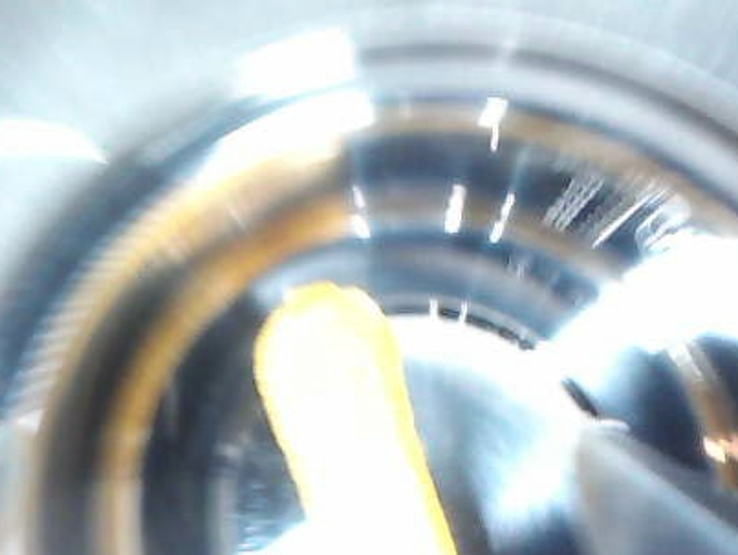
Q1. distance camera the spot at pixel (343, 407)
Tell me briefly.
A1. Close to 21.4 cm.

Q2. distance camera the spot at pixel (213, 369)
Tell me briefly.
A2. Close to 26.8 cm.

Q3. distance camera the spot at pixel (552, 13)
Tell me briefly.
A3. Close to 35.1 cm.

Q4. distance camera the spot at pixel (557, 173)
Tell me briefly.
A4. Close to 24.3 cm.

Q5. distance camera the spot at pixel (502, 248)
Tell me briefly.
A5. Close to 27.6 cm.

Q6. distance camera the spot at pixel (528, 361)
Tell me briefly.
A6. Close to 29.3 cm.

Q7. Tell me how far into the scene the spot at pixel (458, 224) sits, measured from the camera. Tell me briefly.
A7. Somewhere near 27.2 cm.

